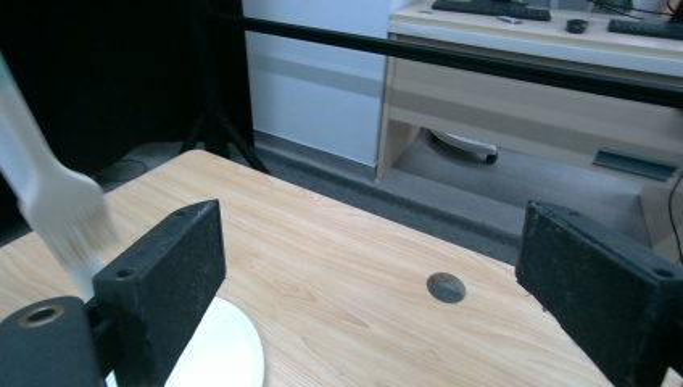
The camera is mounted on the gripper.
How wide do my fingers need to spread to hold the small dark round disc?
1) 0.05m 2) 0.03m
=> 1) 0.05m
